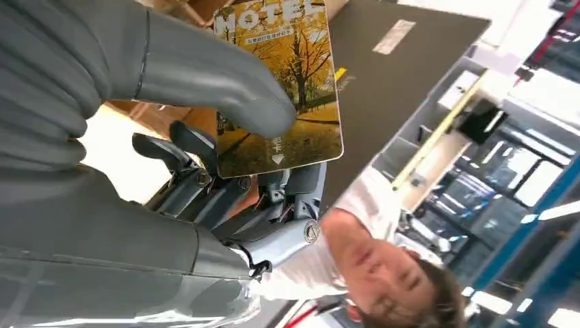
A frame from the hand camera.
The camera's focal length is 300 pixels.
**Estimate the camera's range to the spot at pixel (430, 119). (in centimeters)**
Estimated at 265 centimeters.

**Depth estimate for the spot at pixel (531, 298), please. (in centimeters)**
308 centimeters, roughly.

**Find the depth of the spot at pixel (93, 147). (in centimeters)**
Roughly 36 centimeters.

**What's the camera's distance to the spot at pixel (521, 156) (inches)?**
Close to 187 inches.

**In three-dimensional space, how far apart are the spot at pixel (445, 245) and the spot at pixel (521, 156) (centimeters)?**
About 396 centimeters.

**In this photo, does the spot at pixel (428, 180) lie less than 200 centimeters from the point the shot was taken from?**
No.

